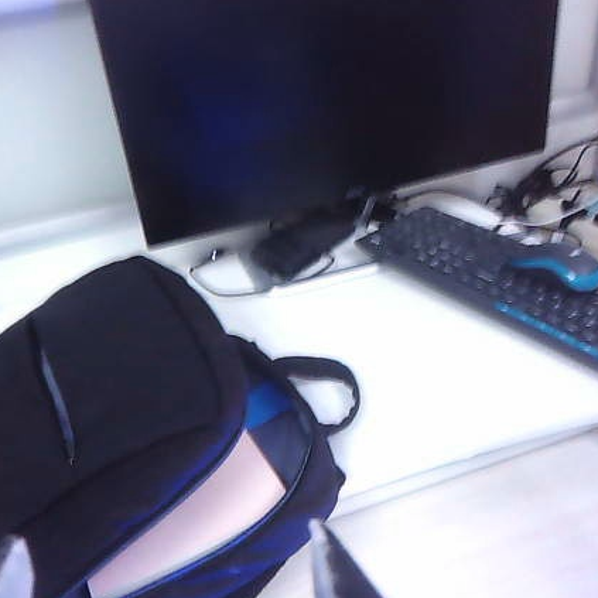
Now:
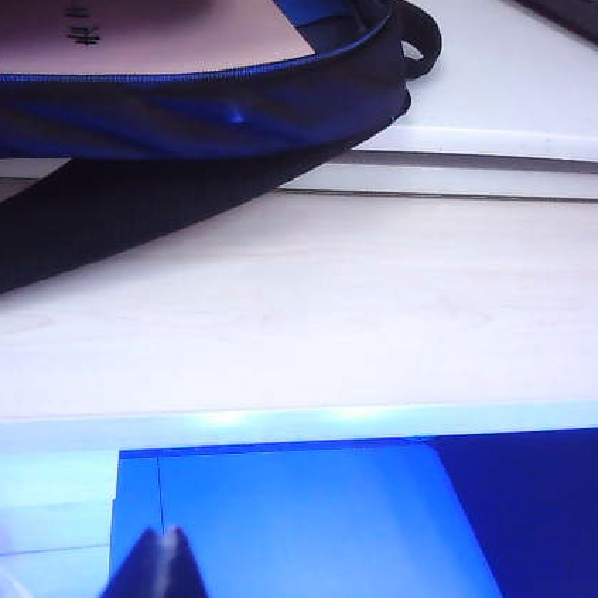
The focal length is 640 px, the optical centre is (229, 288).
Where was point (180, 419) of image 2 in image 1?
out of view
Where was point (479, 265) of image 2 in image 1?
[432, 561]
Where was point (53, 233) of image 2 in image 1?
out of view
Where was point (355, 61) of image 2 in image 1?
[297, 497]
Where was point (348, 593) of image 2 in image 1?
out of view
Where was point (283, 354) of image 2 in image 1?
out of view
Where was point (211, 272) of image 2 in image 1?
out of view
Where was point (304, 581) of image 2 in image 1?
out of view
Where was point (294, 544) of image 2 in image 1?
out of view
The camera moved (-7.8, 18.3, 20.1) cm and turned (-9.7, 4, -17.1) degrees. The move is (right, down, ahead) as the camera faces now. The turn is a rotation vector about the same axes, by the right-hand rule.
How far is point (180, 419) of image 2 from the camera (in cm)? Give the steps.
Same point in image 1: out of view, so can't triangulate
Depth ≈ 27.3 cm
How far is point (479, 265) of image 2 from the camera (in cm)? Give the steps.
Same point in image 1: (432, 561)
Lens distortion: small
Corrected for the turn = (432, 561) rotated by (9.7, -4, 17.1) degrees = (307, 476)
Parallax in y = 476 - 265 = 211 px
Pixels from centre = 476 - 288 = 188 px
Depth = (focal length * move down - pixels from centre * move ahead) / parallax = (640 * 18.3 - 188 * 20.1) / 211 = (11712 - 3778.8) / 211 = 7933.2 / 211 = 37.6 cm
